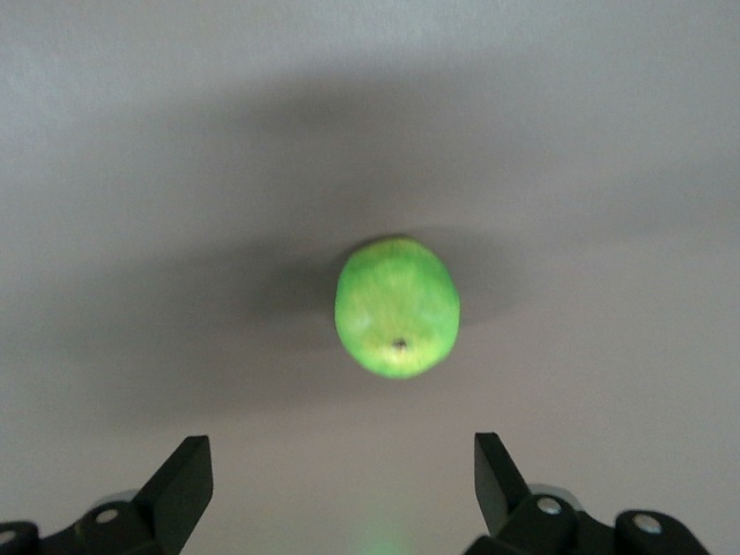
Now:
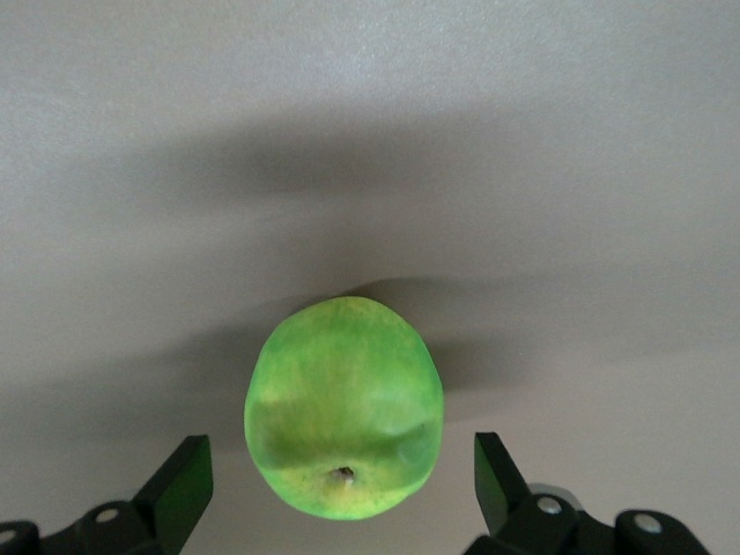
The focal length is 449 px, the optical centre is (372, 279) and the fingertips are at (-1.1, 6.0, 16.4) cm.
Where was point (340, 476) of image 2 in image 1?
[398, 347]
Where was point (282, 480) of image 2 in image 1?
[362, 346]
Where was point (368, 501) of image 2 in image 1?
[414, 363]
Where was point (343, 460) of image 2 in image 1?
[401, 335]
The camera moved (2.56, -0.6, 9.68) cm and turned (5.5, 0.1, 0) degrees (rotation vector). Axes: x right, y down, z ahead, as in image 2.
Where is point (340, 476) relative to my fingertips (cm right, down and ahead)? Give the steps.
Match in image 1: (398, 347)
Lens distortion: small
Corrected for the turn = (398, 347) rotated by (-5.5, -0.1, 0) degrees = (398, 392)
Parallax in y = 392 − 476 = -84 px
Pixels from centre = 392 − 279 = 113 px
Depth = (focal length × move down − pixels from centre × move ahead) ÷ parallax = (449 × (-0.6) − 113 × 9.68) ÷ (-84) = (-269.4 − 1093.84) ÷ (-84) = -1363.24 ÷ (-84) = 16.2 cm
Right of the camera = (x − centre x) × depth ÷ focal length = (340 − 372) × 16.2 ÷ 449 = -1.2 cm
Down from the camera = (y − centre y) × depth ÷ focal length = (476 − 279) × 16.2 ÷ 449 = 7.1 cm
Offset = (right, down, depth) − fingertips = (-1.2, 7.1, 16.2) − (-1.1, 6.0, 16.4) = (-0.1, 1.1, -0.2) cm
Is that point where the fingertips would close? maybe
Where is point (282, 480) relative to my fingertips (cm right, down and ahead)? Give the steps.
Match in image 1: (362, 346)
Lens distortion: small
Corrected for the turn = (362, 346) rotated by (-5.5, -0.1, 0) degrees = (361, 391)
Parallax in y = 391 − 480 = -89 px
Pixels from centre = 391 − 279 = 112 px
Depth = (focal length × move down − pixels from centre × move ahead) ÷ parallax = (449 × (-0.6) − 112 × 9.68) ÷ (-89) = (-269.4 − 1084.16) ÷ (-89) = -1353.56 ÷ (-89) = 15.2 cm
Right of the camera = (x − centre x) × depth ÷ focal length = (282 − 372) × 15.2 ÷ 449 = -3.0 cm
Down from the camera = (y − centre y) × depth ÷ focal length = (480 − 279) × 15.2 ÷ 449 = 6.8 cm
Offset = (right, down, depth) − fingertips = (-3.0, 6.8, 15.2) − (-1.1, 6.0, 16.4) = (-1.9, 0.8, -1.2) cm
Is that point where the fingertips would close? maybe
